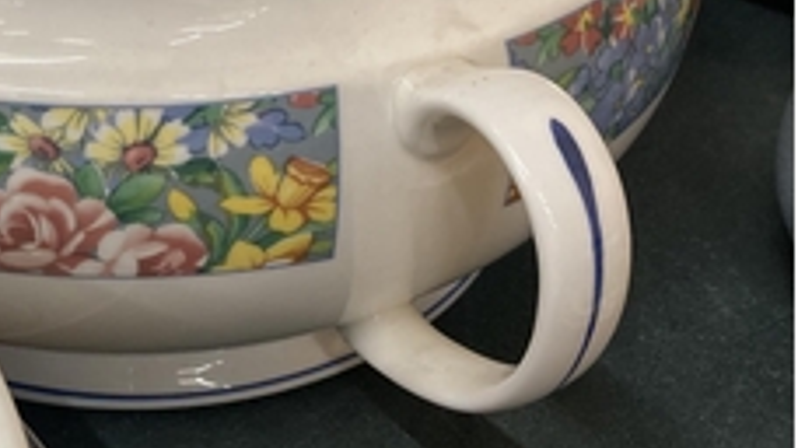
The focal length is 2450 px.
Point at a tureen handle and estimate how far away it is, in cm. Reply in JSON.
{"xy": [554, 222], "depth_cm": 44.9}
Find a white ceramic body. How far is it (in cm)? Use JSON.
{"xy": [197, 29], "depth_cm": 46.6}
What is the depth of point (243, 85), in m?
0.465
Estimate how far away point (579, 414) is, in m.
0.567
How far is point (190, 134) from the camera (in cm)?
46.5
